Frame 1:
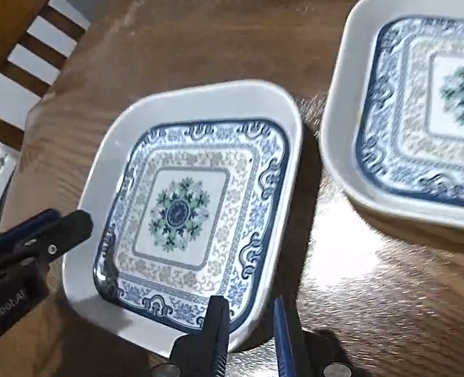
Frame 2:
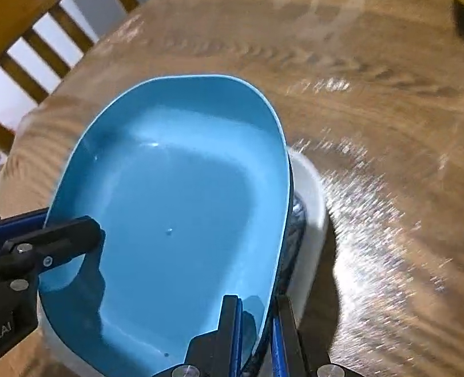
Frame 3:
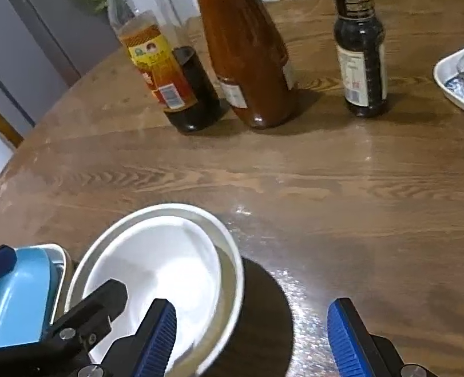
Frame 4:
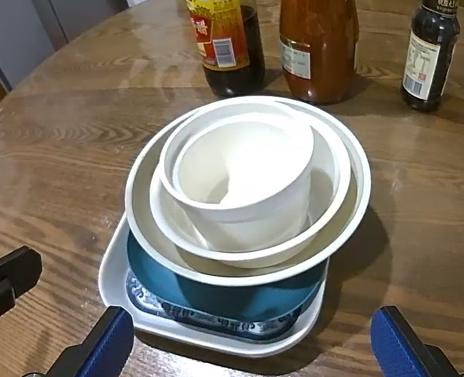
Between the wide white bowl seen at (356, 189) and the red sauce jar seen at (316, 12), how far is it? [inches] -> Going straight from the red sauce jar seen at (316, 12) to the wide white bowl seen at (356, 189) covers 6.5 in.
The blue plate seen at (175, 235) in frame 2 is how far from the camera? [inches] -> Relative to the camera, the blue plate seen at (175, 235) in frame 2 sits at a depth of 6.0 in.
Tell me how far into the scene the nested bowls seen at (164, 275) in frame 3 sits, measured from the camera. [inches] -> The camera sees the nested bowls seen at (164, 275) in frame 3 at a depth of 10.7 in.
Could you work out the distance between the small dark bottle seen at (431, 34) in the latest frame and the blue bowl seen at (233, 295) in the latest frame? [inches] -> The segment joining the small dark bottle seen at (431, 34) in the latest frame and the blue bowl seen at (233, 295) in the latest frame has a length of 10.4 in.
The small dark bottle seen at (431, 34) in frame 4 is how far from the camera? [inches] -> The camera is separated from the small dark bottle seen at (431, 34) in frame 4 by 9.7 in.
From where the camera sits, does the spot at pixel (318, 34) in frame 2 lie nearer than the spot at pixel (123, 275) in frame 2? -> no
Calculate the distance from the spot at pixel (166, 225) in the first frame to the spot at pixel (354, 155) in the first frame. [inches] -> Taking depth into account, the spot at pixel (166, 225) in the first frame and the spot at pixel (354, 155) in the first frame are 4.1 in apart.
